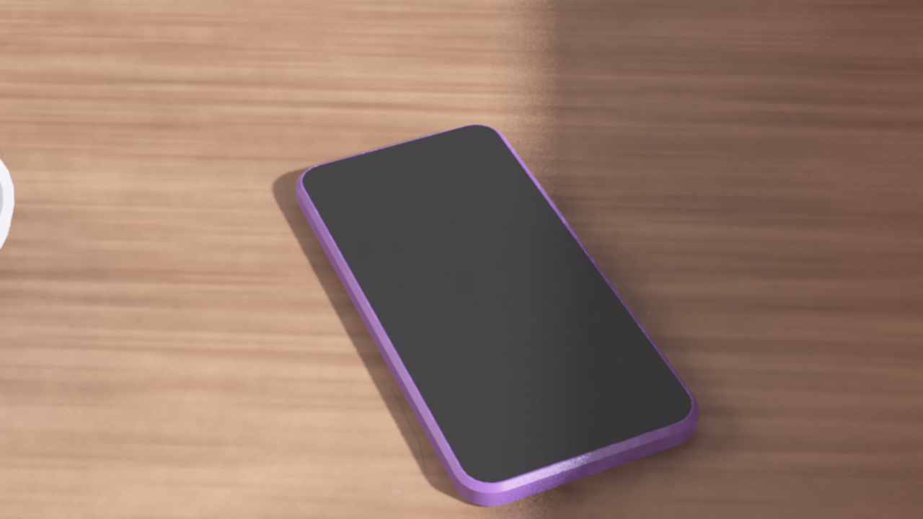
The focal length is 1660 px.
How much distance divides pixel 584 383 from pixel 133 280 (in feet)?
0.452

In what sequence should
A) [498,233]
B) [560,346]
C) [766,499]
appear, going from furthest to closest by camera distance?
[498,233] → [560,346] → [766,499]

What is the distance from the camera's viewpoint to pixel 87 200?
1.672 ft

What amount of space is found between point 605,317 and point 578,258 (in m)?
0.025

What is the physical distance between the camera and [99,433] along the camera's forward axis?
1.436 feet

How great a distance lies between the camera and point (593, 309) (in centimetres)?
45.9

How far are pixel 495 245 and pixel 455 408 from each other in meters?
0.065

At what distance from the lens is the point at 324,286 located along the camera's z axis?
0.479 m

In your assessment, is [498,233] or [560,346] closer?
[560,346]

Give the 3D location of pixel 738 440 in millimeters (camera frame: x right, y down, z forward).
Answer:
(72, 47, 434)

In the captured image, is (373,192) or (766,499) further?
(373,192)

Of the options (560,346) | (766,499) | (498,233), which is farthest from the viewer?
(498,233)

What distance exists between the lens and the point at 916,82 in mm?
551

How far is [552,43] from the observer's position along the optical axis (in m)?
0.570

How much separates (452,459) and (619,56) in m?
0.195

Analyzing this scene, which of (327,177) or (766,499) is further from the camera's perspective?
(327,177)

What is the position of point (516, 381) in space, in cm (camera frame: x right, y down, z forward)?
(1.5, 3.2, 43.9)

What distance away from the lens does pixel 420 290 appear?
0.466 m

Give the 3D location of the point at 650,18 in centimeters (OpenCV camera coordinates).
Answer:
(6.6, -8.4, 58.1)

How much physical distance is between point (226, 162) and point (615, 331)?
0.145 metres

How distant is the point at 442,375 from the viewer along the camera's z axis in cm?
44.1

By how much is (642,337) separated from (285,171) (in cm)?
13.4

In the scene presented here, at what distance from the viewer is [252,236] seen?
496 millimetres
